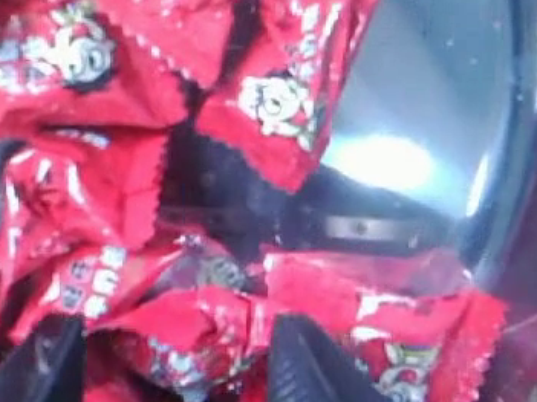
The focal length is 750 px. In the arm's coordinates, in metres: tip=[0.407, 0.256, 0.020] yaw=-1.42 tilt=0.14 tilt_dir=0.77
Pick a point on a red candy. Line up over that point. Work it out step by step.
Red candy: at (185, 352)
Where the gripper would land: (182, 340)
Offset right in the picture ≈ 0.001 m
Offset up in the picture ≈ -0.002 m
Picture right, in the arm's axes = (cos(yaw), sin(yaw)) = (cos(-1.42), sin(-1.42)) = (0.150, -0.989)
Picture up, in the arm's axes = (-sin(yaw), cos(yaw)) = (0.989, 0.150)
Move = offset right × picture right + offset up × picture up = 0.001 × (0.150, -0.989) + (-0.002) × (0.989, 0.150) = (-0.002, -0.001) m
Goal = tip + move = (0.407, 0.256) + (-0.002, -0.001) = (0.405, 0.255) m
Distance to move = √((-0.002)² + (-0.001)²) = 0.002 m
Lined up already (within 0.02 m)? 0.002 < 0.02, so yes
